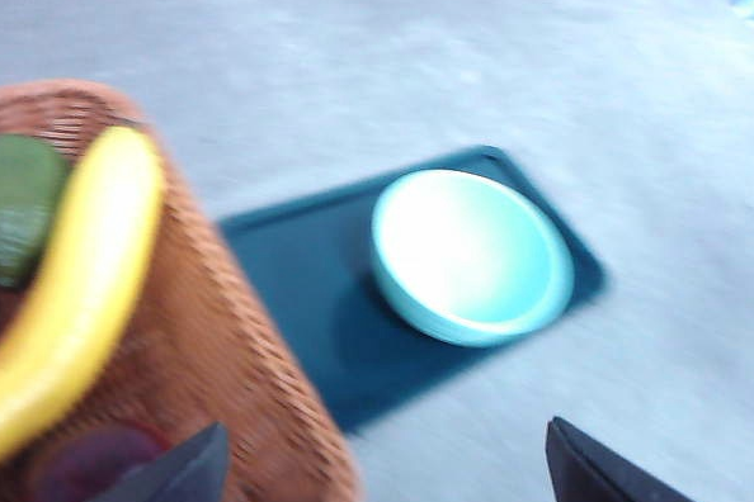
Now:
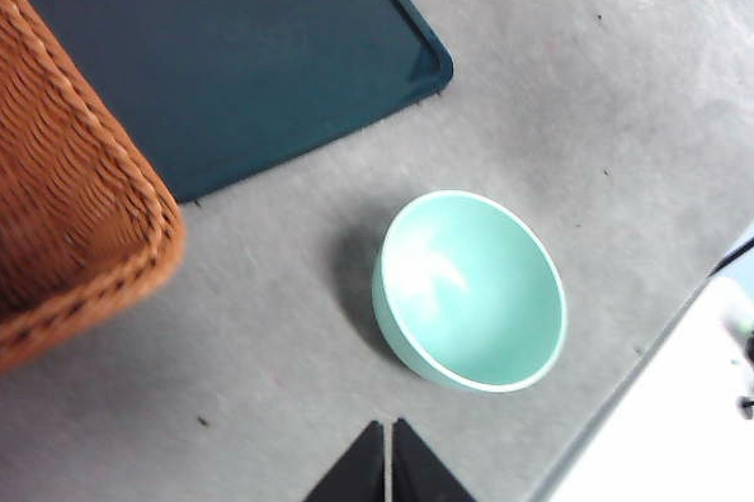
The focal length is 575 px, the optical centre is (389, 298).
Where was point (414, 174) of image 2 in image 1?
[574, 391]
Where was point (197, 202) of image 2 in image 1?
[360, 433]
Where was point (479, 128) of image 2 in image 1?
[638, 337]
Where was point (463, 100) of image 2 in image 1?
[619, 307]
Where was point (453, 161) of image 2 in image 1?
[615, 375]
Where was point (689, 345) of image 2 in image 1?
out of view
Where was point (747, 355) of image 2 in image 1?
out of view
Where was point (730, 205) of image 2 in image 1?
out of view
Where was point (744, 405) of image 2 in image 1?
out of view
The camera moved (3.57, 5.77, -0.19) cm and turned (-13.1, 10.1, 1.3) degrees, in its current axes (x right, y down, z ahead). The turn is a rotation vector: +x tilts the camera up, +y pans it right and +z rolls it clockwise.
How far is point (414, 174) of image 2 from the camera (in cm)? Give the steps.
Same point in image 1: (574, 391)
Lens distortion: small
Without the rotation = (574, 391) rotated by (13.1, -10.1, -1.3) degrees = (466, 254)
Parallax in y = 254 - 174 = 80 px
Pixels from centre = 254 - 298 = -44 px
Depth = (focal length * move down - pixels from centre * move ahead) / parallax = (575 * 5.77 - (-44) * (-0.19)) / 80 = (3317.75 - 8.36) / 80 = 3309.39 / 80 = 41.4 cm
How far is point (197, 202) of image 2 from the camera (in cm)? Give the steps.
Same point in image 1: (360, 433)
Lens distortion: small
Without the rotation = (360, 433) rotated by (13.1, -10.1, -1.3) degrees = (260, 302)
Parallax in y = 302 - 202 = 100 px
Pixels from centre = 302 - 298 = 4 px
Depth = (focal length * move down - pixels from centre * move ahead) / parallax = (575 * 5.77 - 4 * (-0.19)) / 100 = (3317.75 - (-0.76)) / 100 = 3318.51 / 100 = 33.2 cm
